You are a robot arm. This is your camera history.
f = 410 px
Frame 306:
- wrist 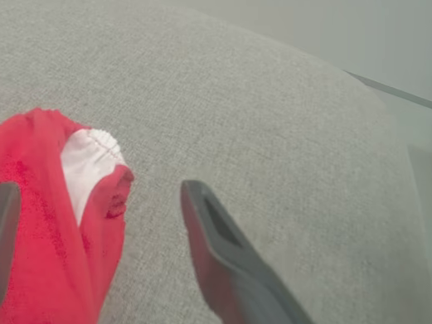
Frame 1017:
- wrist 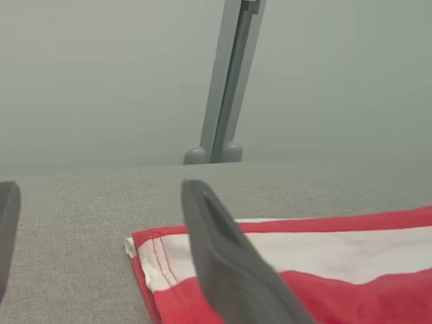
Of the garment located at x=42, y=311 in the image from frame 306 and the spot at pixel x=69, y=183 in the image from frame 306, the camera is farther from the spot at pixel x=69, y=183 in the image from frame 306.
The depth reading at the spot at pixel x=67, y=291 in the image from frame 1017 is 23.3cm.
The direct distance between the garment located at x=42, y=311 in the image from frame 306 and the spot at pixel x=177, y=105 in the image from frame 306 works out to 18.0cm.
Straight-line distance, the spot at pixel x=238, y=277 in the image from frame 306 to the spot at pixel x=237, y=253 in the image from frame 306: 0.6cm.
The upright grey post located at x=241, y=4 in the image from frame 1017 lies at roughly 66.1cm from the camera.
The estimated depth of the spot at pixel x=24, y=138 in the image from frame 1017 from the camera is 59.7cm.
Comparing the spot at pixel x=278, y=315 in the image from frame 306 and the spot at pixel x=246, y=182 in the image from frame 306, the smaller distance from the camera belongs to the spot at pixel x=278, y=315 in the image from frame 306.
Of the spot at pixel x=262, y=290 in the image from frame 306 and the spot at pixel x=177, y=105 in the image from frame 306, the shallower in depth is the spot at pixel x=262, y=290 in the image from frame 306.
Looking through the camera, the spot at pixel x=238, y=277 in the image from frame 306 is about 7.8cm away.
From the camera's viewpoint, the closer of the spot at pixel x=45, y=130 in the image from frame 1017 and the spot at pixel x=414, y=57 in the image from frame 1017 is the spot at pixel x=45, y=130 in the image from frame 1017.
